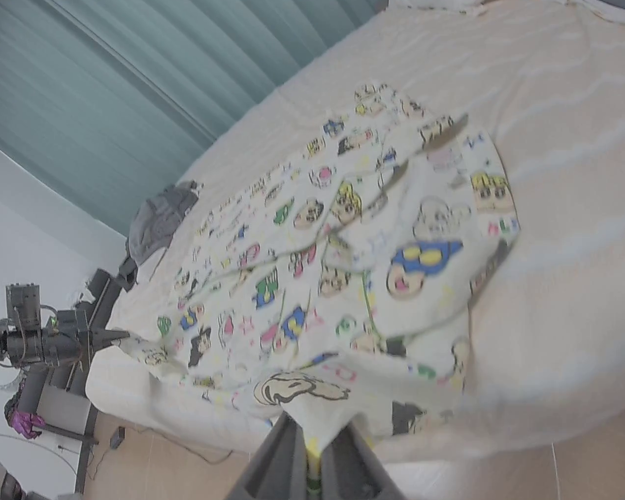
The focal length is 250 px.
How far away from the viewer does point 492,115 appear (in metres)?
0.232

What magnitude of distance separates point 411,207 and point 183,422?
16.55 inches

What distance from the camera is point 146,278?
74.7cm

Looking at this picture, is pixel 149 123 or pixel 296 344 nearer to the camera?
pixel 296 344

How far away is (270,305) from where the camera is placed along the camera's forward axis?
281mm

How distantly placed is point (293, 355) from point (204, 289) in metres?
0.242

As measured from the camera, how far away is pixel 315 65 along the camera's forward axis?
38.10 inches

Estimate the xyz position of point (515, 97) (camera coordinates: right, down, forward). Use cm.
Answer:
(23.2, -17.9, 22.2)

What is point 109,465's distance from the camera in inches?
43.33

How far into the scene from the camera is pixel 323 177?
1.208ft

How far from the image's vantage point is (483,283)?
0.157 meters

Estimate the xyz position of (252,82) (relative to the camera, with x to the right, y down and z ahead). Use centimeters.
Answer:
(-36.3, -105.0, 141.8)

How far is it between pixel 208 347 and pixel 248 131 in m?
0.878

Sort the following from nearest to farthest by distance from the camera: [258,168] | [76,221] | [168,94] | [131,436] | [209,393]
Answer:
1. [209,393]
2. [258,168]
3. [131,436]
4. [168,94]
5. [76,221]

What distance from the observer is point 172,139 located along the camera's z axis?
1642 mm

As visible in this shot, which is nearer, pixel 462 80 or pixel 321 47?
pixel 462 80

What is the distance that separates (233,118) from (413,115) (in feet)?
5.341

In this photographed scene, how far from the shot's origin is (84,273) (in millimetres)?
1975

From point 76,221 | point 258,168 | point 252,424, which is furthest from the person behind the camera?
point 76,221

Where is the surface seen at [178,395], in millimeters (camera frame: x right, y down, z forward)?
(-202, 216, 317)

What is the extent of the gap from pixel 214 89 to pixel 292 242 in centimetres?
161.7

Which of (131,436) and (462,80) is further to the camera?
(131,436)

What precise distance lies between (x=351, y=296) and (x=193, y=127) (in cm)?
185.8
